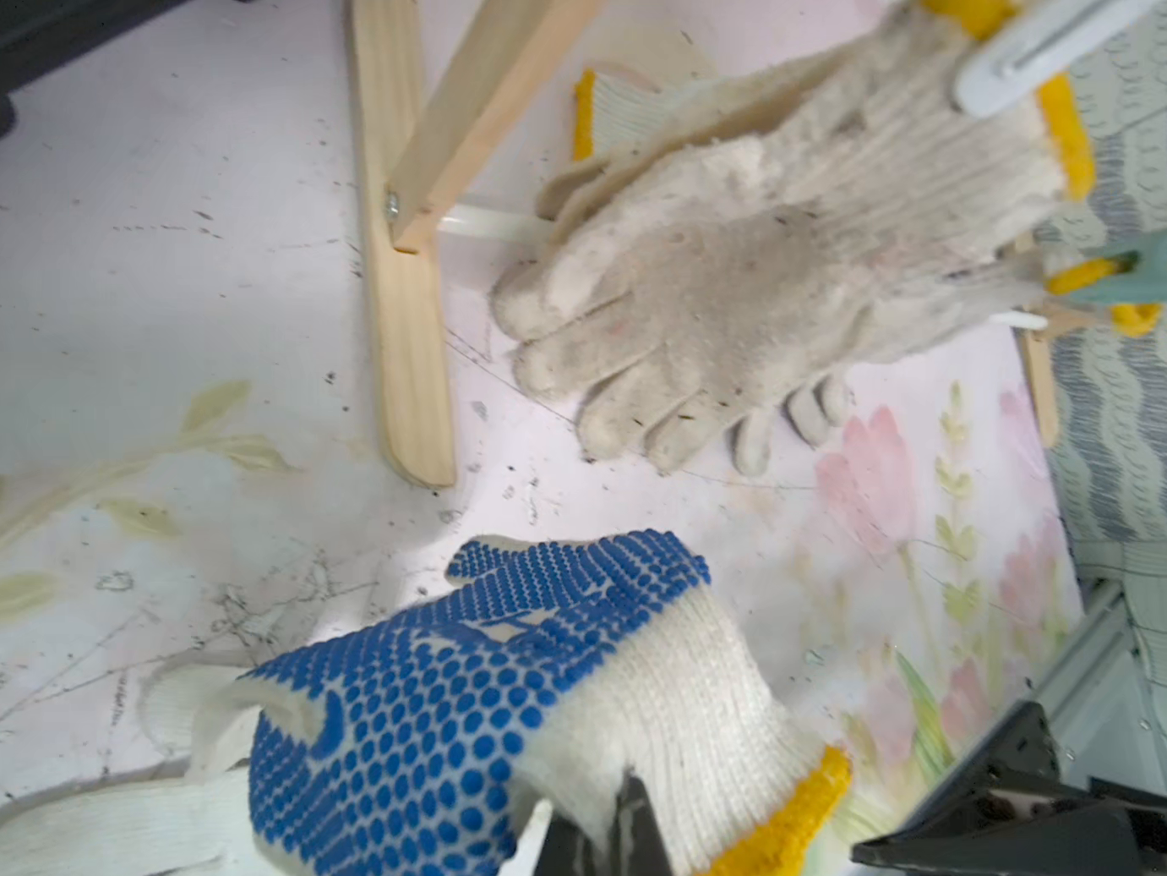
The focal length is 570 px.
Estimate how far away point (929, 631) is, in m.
0.433
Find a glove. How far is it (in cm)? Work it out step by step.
Location: (793, 251)
Edges: (530, 393), (1043, 121)
Size in pixels = √((1043 − 530)² + (393 − 121)²) = 581 px
Actual size ≈ 21.1 cm
Depth = focal length × actual size / size in pixels = 570 × 21.1 / 581 = 20.7 cm
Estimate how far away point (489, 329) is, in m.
0.282
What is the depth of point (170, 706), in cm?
20.9
